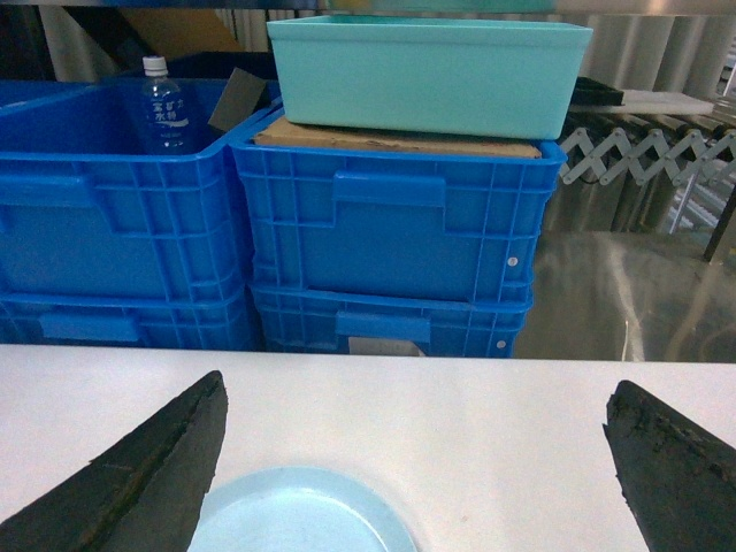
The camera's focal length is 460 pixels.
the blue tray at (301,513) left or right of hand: Left
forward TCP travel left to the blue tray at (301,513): 131 mm
